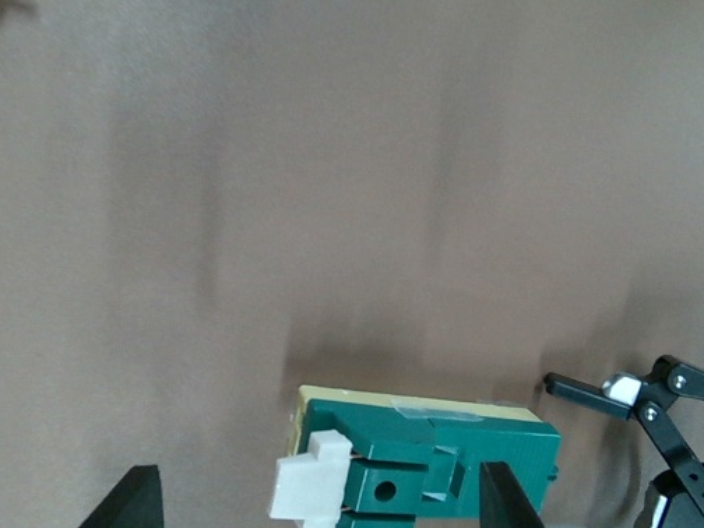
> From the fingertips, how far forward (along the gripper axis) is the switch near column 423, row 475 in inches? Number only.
1.8
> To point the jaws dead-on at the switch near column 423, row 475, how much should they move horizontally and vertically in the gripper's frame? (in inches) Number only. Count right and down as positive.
(+1.5, +0.9)
